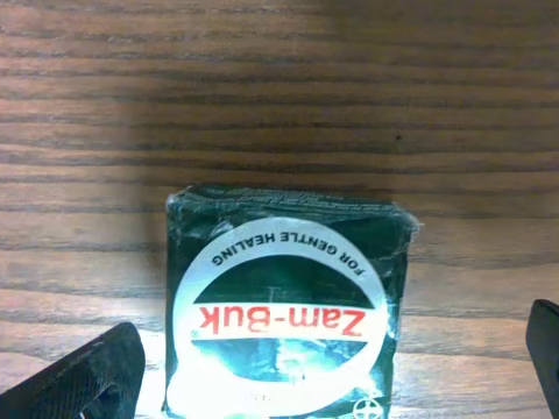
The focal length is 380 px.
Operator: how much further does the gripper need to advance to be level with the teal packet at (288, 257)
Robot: About 10 millimetres
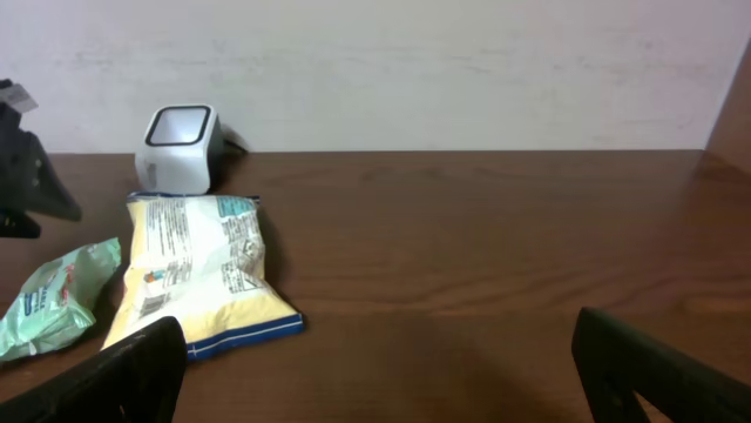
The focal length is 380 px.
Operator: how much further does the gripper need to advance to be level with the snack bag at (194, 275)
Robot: About 182 millimetres
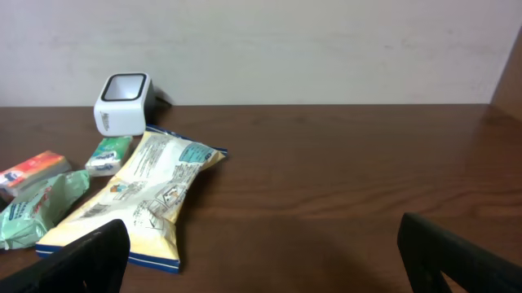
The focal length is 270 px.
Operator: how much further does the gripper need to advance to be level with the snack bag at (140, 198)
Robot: About 163 millimetres
